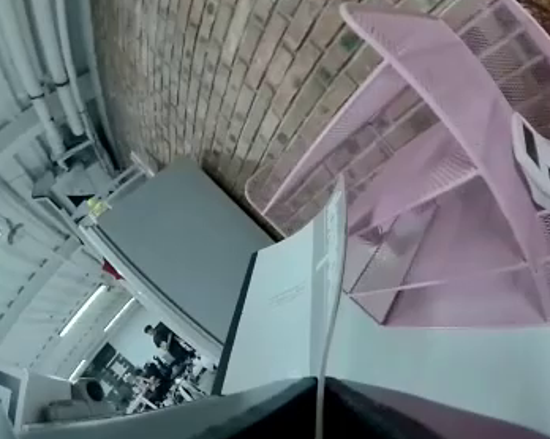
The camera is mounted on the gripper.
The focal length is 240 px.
The real-world distance between the spot at (384,368) and the spot at (223,261) is approximately 31.6 inches.
Relative to the camera, the spot at (174,78) sits at a depth of 35.5 inches.
The spot at (384,368) appears at a camera distance of 9.5 inches.
